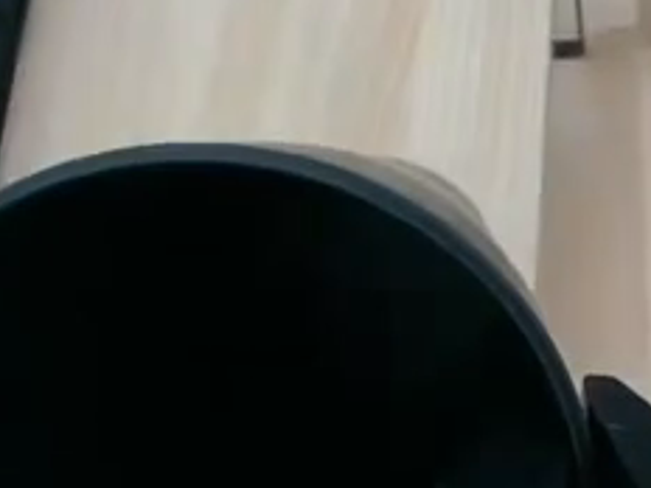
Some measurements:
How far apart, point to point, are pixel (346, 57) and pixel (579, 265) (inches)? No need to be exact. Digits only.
7
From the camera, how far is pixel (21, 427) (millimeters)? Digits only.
130
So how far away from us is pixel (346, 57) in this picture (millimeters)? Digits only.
359
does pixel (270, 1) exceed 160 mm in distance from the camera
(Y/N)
Y.
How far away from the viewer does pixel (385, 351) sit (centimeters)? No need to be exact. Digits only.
15
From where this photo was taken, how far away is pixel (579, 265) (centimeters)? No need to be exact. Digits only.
45
